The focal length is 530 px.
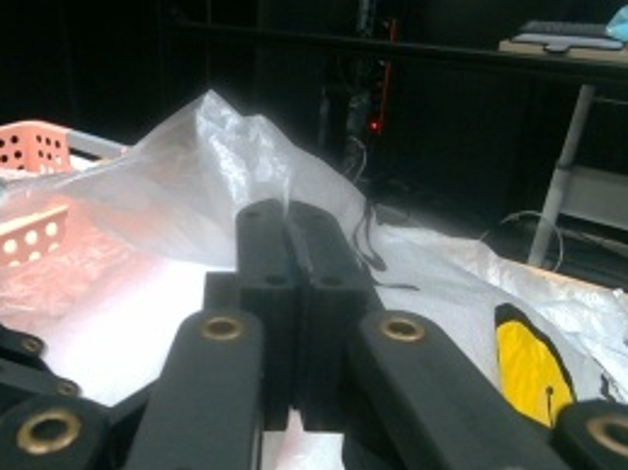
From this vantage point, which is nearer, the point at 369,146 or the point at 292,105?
the point at 292,105

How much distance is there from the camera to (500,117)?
5.549 feet

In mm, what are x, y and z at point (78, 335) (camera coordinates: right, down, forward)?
(-147, 63, 314)

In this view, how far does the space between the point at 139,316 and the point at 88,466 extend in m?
0.308

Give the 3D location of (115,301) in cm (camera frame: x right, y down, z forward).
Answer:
(-13.6, 4.6, 34.7)

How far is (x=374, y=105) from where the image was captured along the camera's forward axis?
2.027 metres

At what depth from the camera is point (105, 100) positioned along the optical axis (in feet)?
4.275

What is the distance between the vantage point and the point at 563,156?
1.529m

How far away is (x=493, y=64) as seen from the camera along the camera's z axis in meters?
1.004

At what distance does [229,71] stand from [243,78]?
0.152 feet

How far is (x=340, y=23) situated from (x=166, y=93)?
717 millimetres

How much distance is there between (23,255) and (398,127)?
1804 millimetres

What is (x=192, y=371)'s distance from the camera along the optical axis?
2.43 inches

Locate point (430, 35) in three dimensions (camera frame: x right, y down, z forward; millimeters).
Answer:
(394, -692, 1885)

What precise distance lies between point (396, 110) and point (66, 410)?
201.9 cm

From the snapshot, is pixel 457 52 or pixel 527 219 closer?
pixel 457 52

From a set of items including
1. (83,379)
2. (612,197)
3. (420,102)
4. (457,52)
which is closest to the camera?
(83,379)

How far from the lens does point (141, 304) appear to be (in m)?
0.350

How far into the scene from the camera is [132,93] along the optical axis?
134.0cm

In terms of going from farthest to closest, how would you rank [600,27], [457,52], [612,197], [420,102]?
1. [420,102]
2. [612,197]
3. [600,27]
4. [457,52]

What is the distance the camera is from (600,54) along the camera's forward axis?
1047mm

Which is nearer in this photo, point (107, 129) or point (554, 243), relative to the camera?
point (107, 129)

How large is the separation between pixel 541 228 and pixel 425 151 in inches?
20.07
